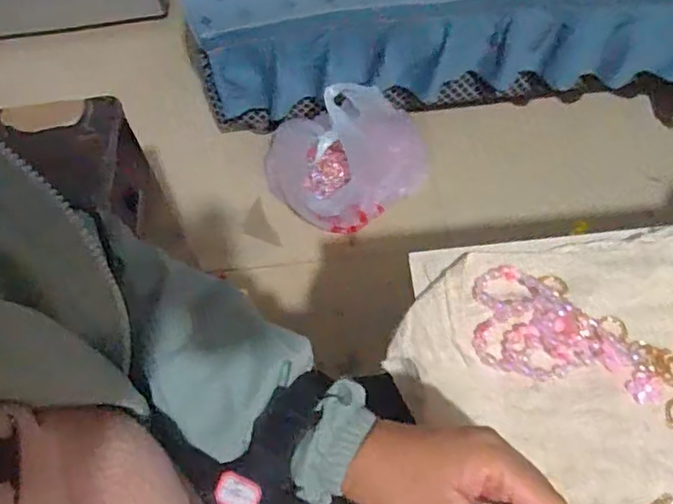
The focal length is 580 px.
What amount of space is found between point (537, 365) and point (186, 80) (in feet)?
3.61

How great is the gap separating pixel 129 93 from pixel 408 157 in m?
0.68

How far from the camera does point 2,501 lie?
0.20 metres

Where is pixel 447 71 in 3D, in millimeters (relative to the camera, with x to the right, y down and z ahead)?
(187, -304, 977)

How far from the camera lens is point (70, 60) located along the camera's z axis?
1.33 m

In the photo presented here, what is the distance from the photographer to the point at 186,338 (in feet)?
1.16

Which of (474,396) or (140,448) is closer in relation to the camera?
(140,448)

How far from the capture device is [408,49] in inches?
36.48

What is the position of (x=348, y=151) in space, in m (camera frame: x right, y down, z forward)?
(0.023, -0.178, 1.037)

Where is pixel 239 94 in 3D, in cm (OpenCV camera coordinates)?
(-16.4, -26.9, 100.0)

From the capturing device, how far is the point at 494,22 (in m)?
0.87

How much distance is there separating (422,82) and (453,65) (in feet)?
0.21

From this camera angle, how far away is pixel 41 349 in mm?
237

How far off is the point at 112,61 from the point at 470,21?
848 millimetres

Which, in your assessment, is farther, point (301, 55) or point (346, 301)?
point (346, 301)

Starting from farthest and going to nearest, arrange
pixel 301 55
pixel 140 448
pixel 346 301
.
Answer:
pixel 346 301 > pixel 301 55 > pixel 140 448

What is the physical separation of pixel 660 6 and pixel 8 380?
3.150 feet

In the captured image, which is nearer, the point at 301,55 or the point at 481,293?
the point at 481,293

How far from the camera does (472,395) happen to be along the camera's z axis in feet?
1.46

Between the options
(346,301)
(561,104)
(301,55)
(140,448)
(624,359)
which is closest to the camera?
(140,448)

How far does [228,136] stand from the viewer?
1.30m

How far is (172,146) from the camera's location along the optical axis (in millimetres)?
1327

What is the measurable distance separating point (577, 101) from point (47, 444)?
1258mm
